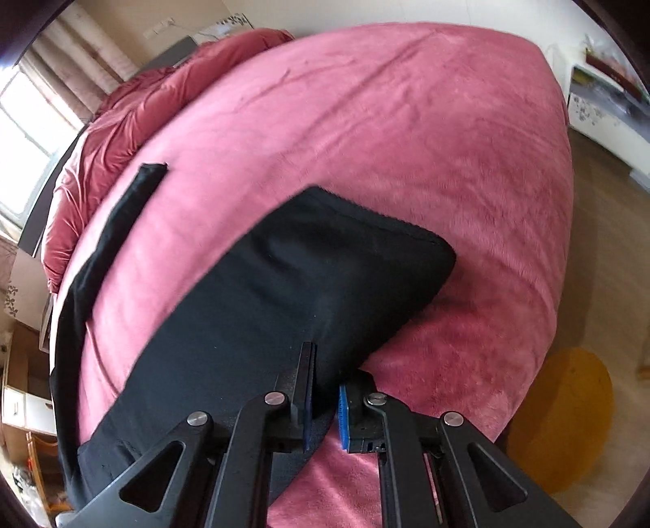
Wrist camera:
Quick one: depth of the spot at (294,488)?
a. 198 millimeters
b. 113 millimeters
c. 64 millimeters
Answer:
b.
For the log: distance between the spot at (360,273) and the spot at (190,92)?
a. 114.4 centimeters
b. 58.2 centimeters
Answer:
a.
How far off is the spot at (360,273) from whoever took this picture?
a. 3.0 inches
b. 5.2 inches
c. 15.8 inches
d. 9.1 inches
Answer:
b.
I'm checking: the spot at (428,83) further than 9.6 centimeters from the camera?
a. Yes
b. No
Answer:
a.
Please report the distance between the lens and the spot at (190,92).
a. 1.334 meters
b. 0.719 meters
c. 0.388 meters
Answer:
b.
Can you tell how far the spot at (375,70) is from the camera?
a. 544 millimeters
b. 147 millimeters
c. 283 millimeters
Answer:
c.
